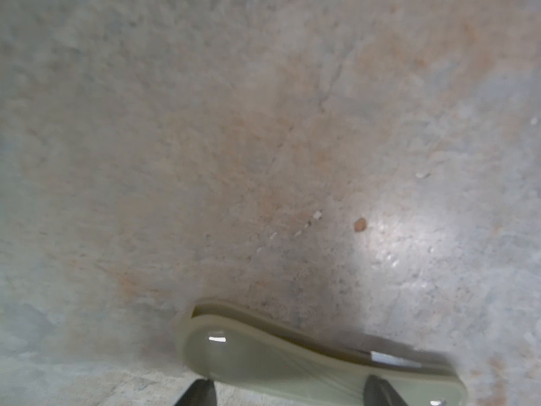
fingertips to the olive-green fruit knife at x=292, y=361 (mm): 12
